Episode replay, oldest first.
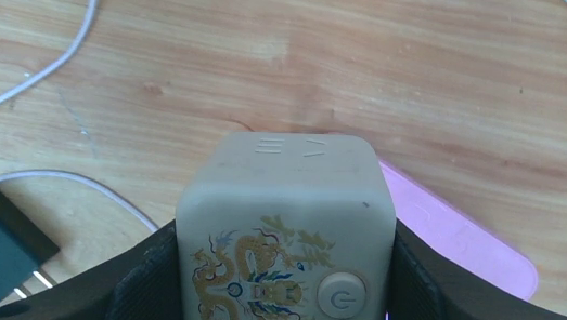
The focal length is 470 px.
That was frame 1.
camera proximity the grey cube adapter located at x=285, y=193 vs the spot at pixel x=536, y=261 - The grey cube adapter located at x=285, y=193.
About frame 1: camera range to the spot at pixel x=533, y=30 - 26.9 cm.
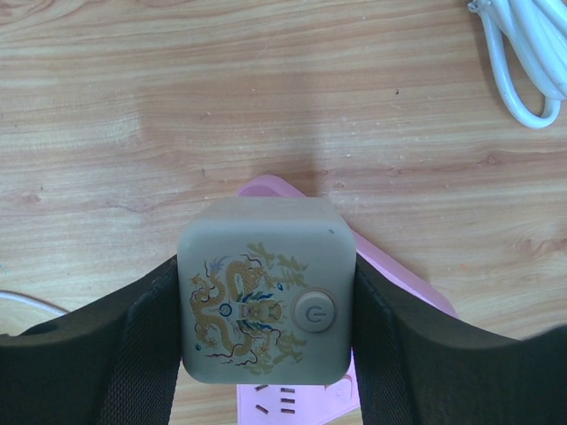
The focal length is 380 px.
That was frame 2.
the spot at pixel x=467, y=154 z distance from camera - 21.7 cm.
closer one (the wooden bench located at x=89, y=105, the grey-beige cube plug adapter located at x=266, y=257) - The grey-beige cube plug adapter.
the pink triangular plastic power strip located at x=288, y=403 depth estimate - 19.8 cm.
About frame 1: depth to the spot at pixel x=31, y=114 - 24.7 cm.
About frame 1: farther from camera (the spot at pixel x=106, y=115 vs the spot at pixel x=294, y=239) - The spot at pixel x=106, y=115.
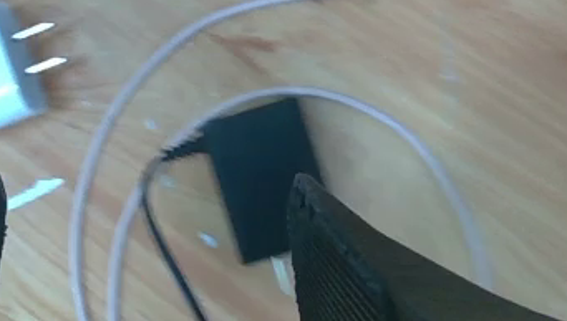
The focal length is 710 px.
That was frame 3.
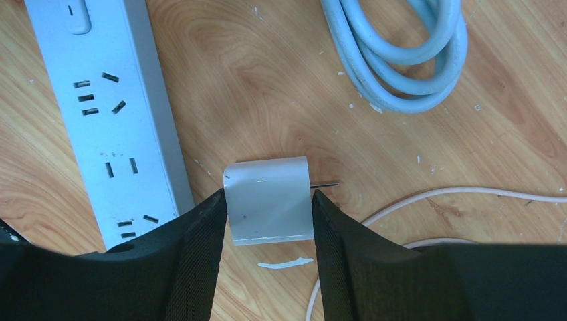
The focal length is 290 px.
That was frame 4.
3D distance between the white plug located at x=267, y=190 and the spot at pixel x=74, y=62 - 10.5 cm.
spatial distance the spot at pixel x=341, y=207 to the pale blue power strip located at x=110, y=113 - 13.0 cm.
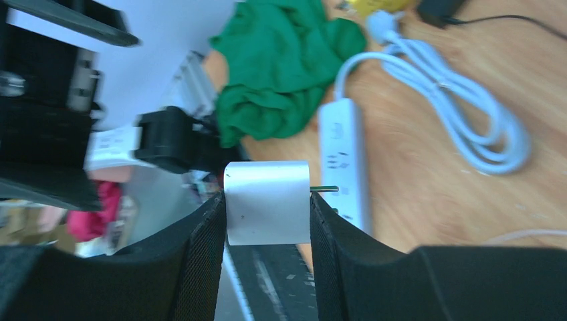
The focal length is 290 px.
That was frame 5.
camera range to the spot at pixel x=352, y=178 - 31.0 cm.
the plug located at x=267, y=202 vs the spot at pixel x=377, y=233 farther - The spot at pixel x=377, y=233.
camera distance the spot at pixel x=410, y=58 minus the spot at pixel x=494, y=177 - 6.5 cm.
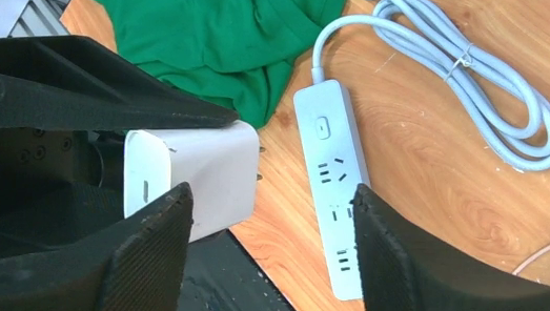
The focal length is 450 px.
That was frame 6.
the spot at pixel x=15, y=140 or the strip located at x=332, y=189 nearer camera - The spot at pixel x=15, y=140.
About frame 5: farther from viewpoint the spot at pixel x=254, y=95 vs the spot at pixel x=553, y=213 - The spot at pixel x=254, y=95.
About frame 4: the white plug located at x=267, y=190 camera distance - 13.8 cm.
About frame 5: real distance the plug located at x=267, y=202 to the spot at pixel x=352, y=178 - 19.1 cm.
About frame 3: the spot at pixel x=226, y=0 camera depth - 25.1 cm.
